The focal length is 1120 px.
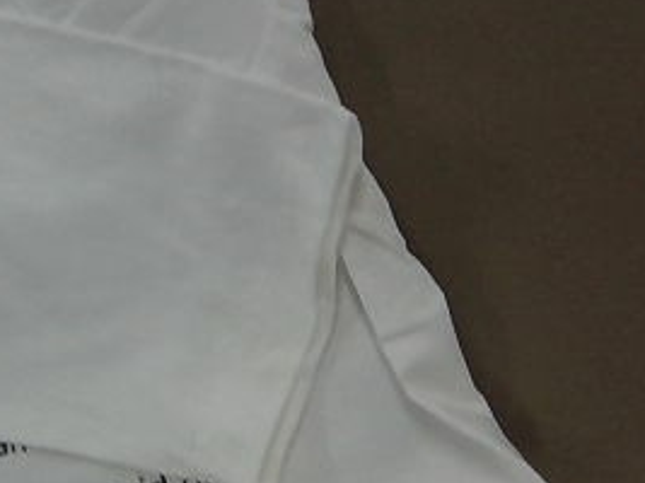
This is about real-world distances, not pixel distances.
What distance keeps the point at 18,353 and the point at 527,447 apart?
16.6 cm

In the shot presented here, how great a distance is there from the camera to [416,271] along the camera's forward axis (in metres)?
0.35

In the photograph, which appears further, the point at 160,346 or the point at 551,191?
the point at 160,346

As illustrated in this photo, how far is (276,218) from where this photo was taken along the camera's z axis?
35.0 centimetres

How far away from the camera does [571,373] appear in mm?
345

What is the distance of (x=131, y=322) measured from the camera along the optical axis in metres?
0.36

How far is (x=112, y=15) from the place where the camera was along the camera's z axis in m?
0.35

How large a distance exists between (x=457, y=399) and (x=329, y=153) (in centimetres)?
8.4

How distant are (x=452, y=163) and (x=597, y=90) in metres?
0.05

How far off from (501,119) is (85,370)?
0.16 m

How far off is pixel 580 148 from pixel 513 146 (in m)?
0.02

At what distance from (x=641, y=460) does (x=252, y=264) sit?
126mm

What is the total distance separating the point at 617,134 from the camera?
1.094 feet

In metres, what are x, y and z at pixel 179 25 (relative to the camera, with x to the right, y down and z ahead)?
(-0.045, -0.068, 0.347)

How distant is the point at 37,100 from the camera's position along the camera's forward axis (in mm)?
359

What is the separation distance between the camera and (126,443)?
36.9 cm

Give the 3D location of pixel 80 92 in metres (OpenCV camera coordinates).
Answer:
(-0.078, -0.048, 0.356)

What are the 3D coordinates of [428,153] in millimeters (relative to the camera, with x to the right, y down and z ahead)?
(32, -27, 343)

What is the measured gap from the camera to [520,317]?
34.5 cm

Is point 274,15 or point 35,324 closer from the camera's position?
point 274,15
